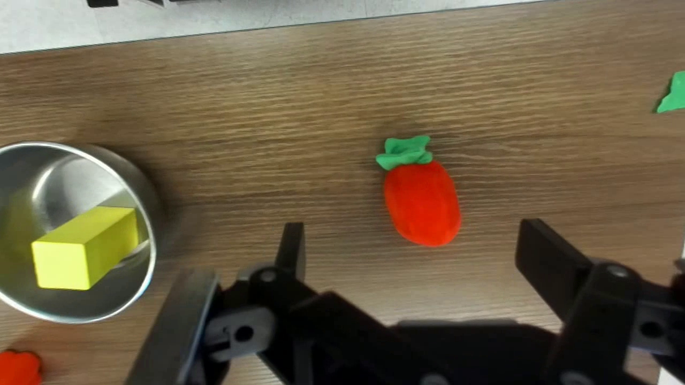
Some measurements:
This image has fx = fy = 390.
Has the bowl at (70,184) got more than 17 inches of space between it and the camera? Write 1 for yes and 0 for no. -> 0
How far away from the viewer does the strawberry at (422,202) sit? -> Around 9.5 inches
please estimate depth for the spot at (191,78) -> Around 10.2 inches
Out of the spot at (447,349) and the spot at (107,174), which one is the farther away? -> The spot at (107,174)
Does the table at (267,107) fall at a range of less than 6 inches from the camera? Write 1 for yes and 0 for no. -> 0
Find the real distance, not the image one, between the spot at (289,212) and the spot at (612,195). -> Around 9.2 inches
